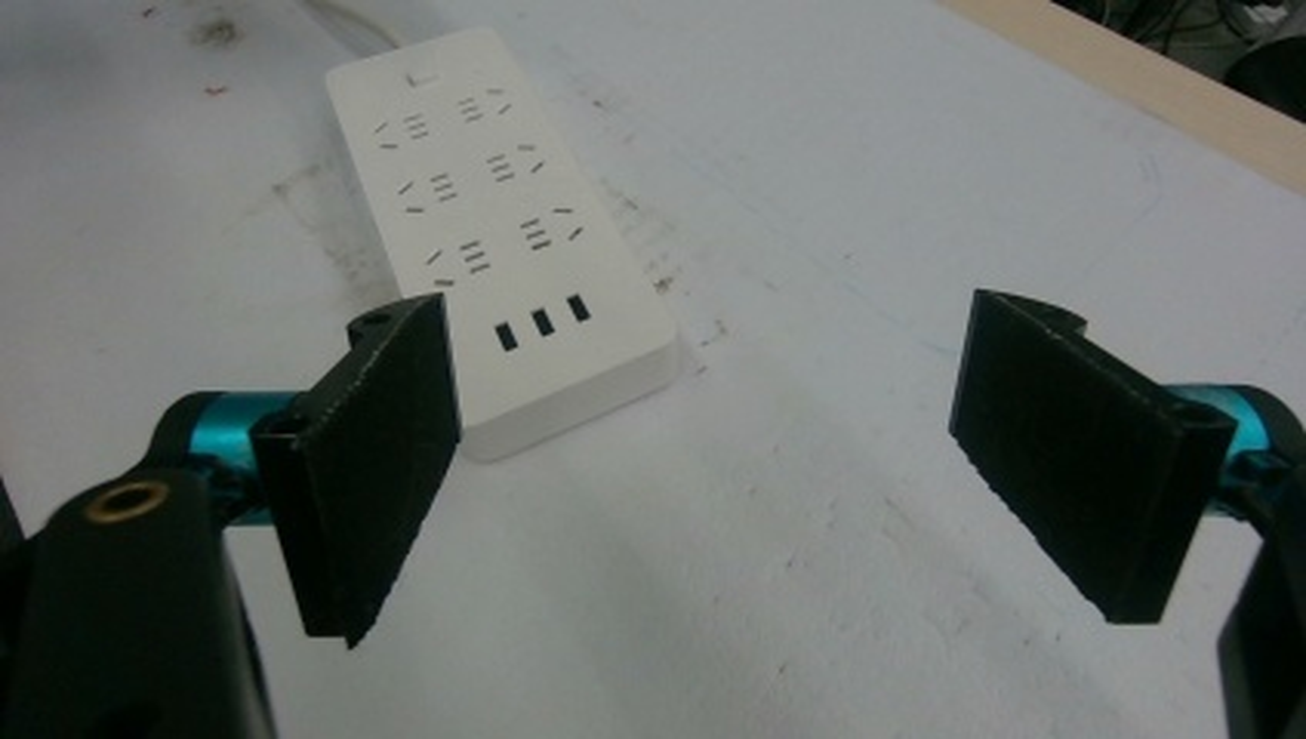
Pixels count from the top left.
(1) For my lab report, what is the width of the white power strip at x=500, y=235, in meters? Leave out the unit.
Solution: 0.083
